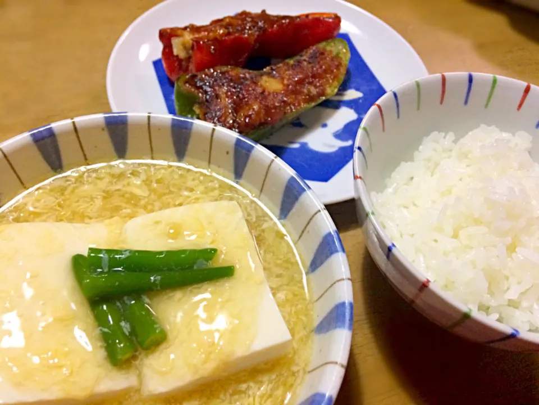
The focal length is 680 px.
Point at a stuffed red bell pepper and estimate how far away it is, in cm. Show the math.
Pixel: (243, 40)
Edges: (162, 52), (339, 23)
Size in pixels = √((339 − 162)² + (52 − 23)²) = 179 px
Physical size ≈ 9.8 cm
Depth = focal length × physical size ÷ size in pixels = 680 × 9.8 ÷ 179 = 37.2 cm
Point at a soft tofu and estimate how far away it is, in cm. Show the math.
Pixel: (211, 306)
Edges: (198, 205), (215, 378)
Size in pixels = √((215 − 198)² + (378 − 205)²) = 174 px
Physical size ≈ 5.9 cm
Depth = focal length × physical size ÷ size in pixels = 680 × 5.9 ÷ 174 = 23.1 cm
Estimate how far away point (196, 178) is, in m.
0.276
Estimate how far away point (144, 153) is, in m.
0.275
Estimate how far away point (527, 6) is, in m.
0.442
